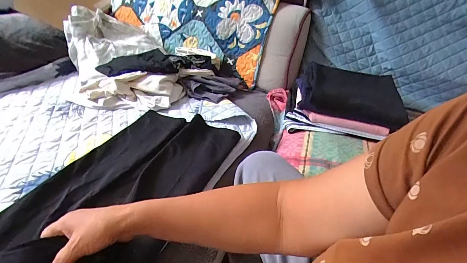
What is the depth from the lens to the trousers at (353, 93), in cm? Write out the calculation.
Edge pixels: (301, 80), (405, 108)
Actual size across the line of sight: about 32.0 cm
Size in the image = sqrt((405 - 301)^2 + (108 - 80)^2) = 108 px
Focal length: about 280 px
Depth = focal length * actual size / size in the image = 280 * 32.0 / 108 = 83.0 cm
